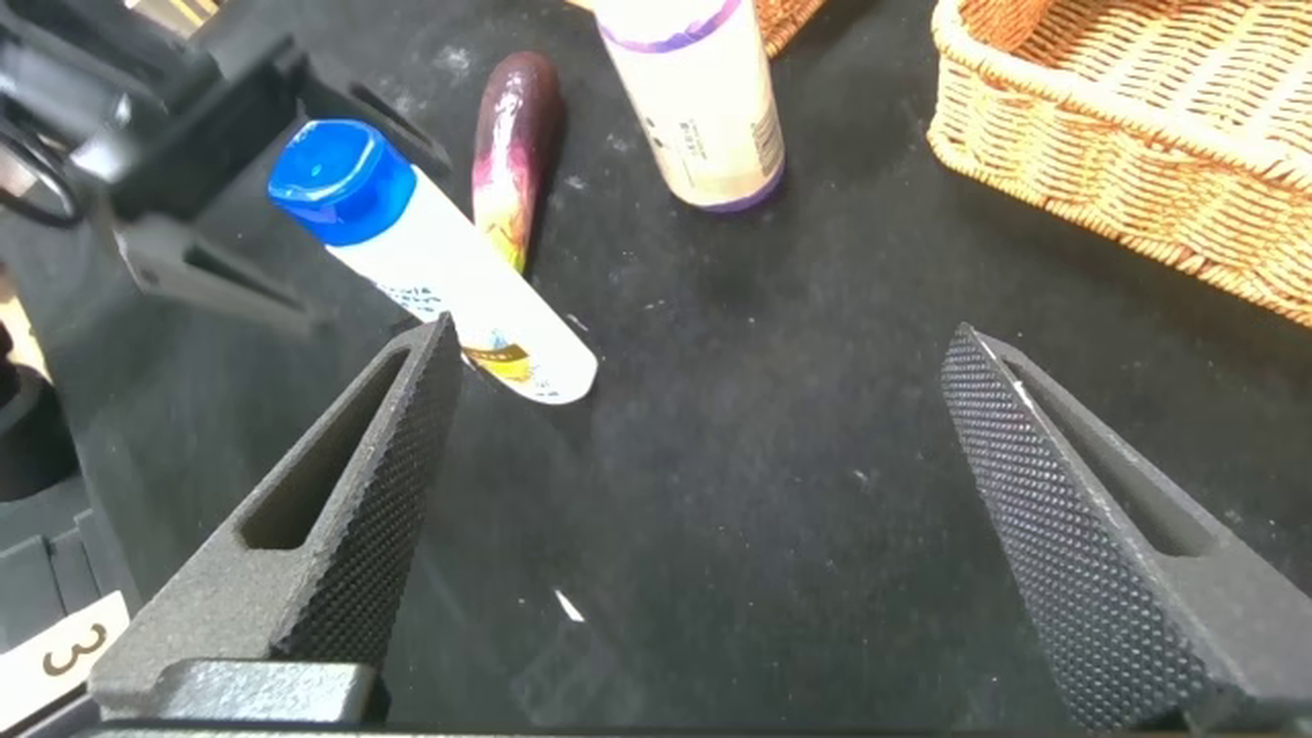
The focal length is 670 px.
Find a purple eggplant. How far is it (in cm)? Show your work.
Location: (513, 142)
Endpoints: (475, 155), (552, 165)
Size in the image = √((552 − 475)² + (165 − 155)²) = 78 px
Physical size ≈ 4.5 cm
Depth = focal length × physical size / size in the image = 670 × 4.5 / 78 = 38.7 cm
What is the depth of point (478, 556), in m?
0.316
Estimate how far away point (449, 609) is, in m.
0.310
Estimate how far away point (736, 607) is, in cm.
26.8
